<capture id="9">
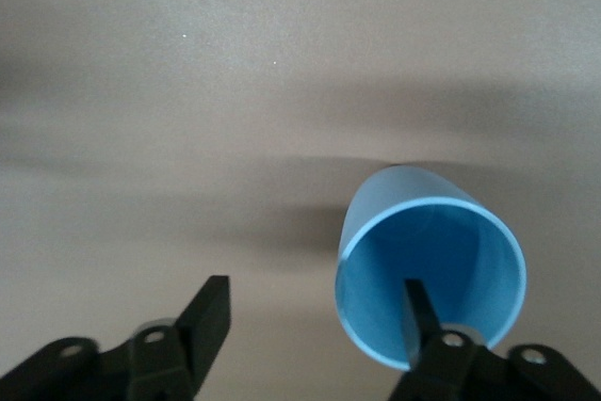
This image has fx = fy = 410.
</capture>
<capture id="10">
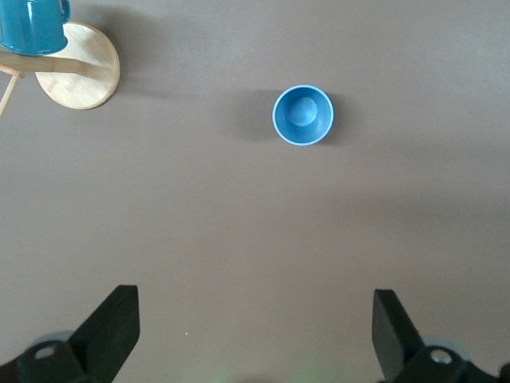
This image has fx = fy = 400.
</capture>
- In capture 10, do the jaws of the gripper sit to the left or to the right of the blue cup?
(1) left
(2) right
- (2) right
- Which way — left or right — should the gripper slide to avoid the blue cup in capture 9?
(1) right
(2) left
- (2) left
